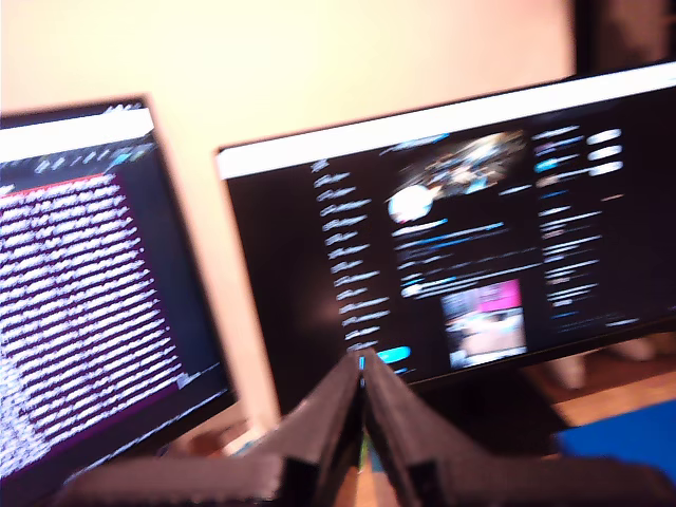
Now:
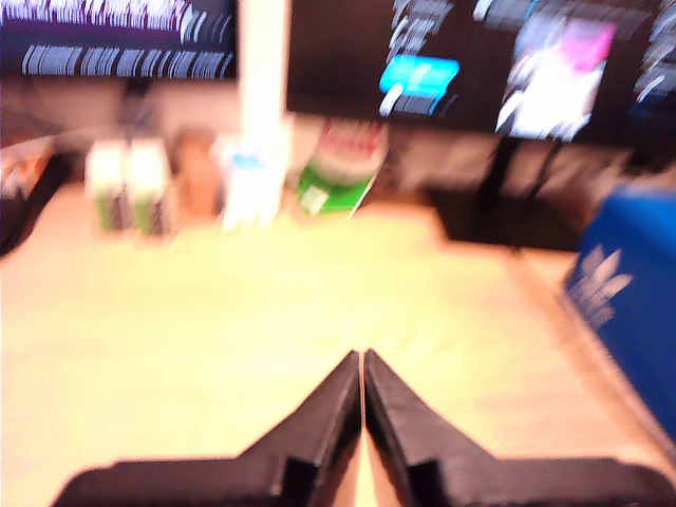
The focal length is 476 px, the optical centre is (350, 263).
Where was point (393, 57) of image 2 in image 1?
hidden
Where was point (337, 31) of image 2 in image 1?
[306, 354]
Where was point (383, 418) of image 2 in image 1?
on the gripper
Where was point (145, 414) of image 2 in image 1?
out of view
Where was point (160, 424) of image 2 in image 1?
out of view
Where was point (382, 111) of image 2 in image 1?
hidden
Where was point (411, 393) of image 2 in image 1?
on the gripper
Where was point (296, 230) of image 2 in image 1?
out of view
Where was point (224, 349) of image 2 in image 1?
out of view
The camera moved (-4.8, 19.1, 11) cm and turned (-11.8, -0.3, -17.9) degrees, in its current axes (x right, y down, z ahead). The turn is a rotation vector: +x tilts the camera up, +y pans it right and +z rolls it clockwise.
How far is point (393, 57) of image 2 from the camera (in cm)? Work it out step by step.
Same point in image 1: hidden, so can't triangulate
Depth by eye ≈ 45.9 cm
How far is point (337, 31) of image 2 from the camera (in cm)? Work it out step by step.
Same point in image 1: (306, 354)
Lens distortion: small
Without the rotation = (306, 354) rotated by (11.8, 0.3, 17.9) degrees = (299, 239)
Shift in y = 239 - 31 = 208 px
Pixels from centre = 239 - 263 = -24 px
Depth = (focal length × move down - pixels from centre × move ahead) / shift = (476 × 19.1 - (-24) × 11) / 208 = (9091.6 - (-264)) / 208 = 9355.6 / 208 = 45.0 cm
